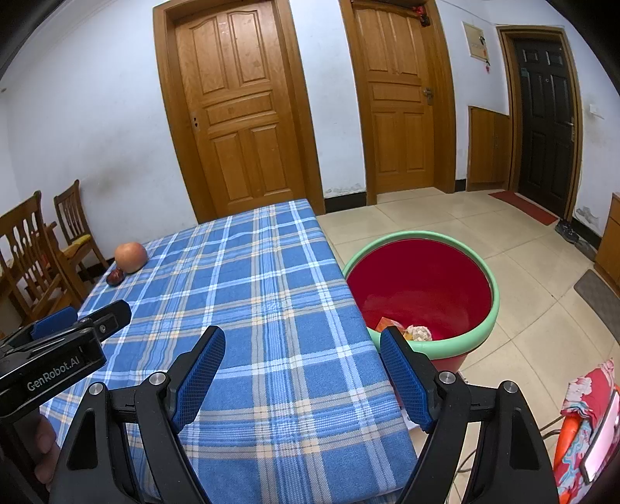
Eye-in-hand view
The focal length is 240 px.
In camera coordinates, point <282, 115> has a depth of 153.9 centimeters.
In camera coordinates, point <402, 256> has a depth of 40.1 centimeters.
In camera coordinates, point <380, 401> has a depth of 16.8 centimeters.
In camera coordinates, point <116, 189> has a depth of 134.6 centimeters.
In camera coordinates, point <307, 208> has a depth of 50.6 centimeters.
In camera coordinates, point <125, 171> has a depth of 130.5 centimeters.
